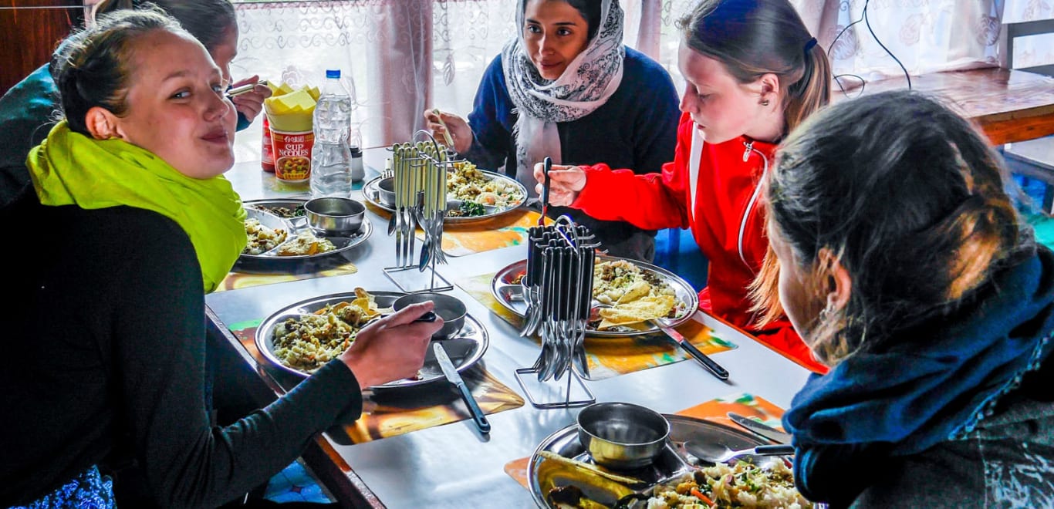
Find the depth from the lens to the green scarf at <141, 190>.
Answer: Approximately 174.6 centimetres.
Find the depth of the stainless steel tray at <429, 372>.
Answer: Approximately 197.4 centimetres.
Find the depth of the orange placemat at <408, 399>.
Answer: Approximately 189.3 centimetres.
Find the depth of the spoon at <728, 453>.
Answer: Approximately 177.8 centimetres.
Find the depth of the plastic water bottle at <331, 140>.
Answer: Approximately 277.5 centimetres.
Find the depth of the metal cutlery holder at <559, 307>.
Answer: Approximately 188.1 centimetres.
